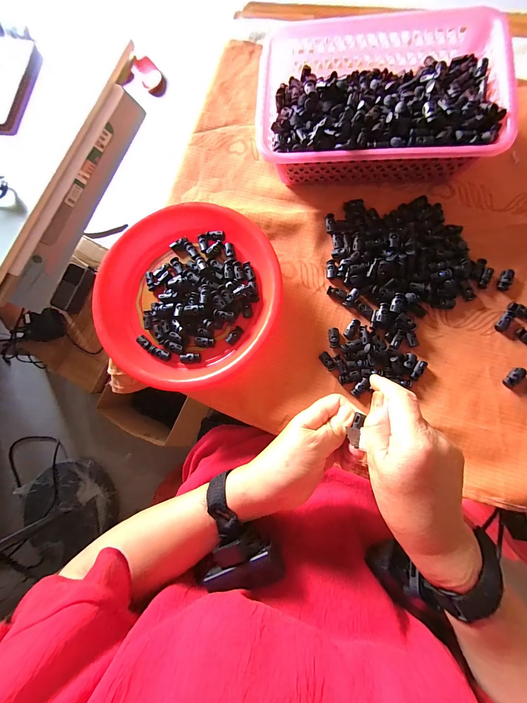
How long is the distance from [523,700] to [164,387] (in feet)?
1.379

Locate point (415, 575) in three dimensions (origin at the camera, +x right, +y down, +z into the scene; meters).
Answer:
(0.133, 0.196, 0.235)

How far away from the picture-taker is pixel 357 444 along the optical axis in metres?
0.250

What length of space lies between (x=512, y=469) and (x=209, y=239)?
19.25 inches

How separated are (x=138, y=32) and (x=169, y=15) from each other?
13.9 cm

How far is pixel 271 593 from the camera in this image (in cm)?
24.1

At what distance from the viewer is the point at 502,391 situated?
340 millimetres

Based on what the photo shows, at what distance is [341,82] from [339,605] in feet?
1.952

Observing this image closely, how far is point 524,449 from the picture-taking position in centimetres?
32.9

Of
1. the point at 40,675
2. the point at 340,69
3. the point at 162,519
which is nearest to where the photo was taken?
the point at 40,675

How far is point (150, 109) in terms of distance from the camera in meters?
1.106

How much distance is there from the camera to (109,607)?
21.9cm

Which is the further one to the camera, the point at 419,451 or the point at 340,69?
the point at 340,69

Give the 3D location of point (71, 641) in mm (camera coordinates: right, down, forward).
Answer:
(-130, 196, 182)

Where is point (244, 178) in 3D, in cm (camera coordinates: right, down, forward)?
(-3.0, -27.6, 42.8)

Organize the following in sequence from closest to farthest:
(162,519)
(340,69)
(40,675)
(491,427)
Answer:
1. (40,675)
2. (162,519)
3. (491,427)
4. (340,69)

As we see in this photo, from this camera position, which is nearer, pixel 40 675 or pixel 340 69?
pixel 40 675

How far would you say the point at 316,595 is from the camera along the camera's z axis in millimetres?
245

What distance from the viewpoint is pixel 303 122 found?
363mm

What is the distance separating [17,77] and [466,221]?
2.589 feet

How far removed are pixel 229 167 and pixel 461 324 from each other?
420 millimetres

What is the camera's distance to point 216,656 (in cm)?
17.7
